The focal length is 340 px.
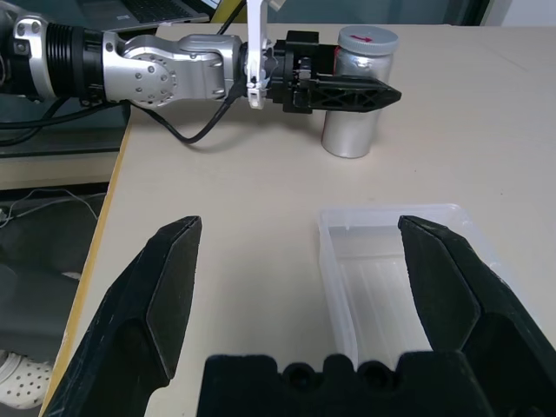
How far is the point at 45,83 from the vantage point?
285 mm

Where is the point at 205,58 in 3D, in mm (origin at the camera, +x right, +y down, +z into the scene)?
(-58, -132, 298)

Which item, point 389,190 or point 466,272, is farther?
point 389,190

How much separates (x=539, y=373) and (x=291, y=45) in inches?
11.43

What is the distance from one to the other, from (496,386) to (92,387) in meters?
0.084

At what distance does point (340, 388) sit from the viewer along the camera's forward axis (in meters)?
0.058

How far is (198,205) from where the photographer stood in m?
0.295

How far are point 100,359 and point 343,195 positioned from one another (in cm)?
26.8

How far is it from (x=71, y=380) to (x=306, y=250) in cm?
20.8

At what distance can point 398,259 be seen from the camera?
251 millimetres

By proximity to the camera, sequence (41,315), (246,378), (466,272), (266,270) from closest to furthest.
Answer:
(246,378) < (466,272) < (266,270) < (41,315)

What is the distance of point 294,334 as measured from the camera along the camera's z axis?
0.685 feet

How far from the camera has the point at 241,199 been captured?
0.995 ft

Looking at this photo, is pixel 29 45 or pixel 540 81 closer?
pixel 29 45

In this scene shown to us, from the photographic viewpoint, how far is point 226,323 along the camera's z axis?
0.697 feet

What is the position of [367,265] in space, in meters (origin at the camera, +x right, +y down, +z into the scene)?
(0.068, 0.040, 0.241)

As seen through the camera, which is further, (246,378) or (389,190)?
(389,190)

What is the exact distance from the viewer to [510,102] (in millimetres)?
485

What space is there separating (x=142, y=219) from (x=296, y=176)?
0.145 metres

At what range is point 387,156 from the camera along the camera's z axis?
14.31 inches

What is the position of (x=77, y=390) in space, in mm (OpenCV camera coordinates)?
(-35, 33, 61)

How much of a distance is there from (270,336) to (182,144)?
0.238 metres

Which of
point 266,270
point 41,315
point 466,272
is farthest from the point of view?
point 41,315
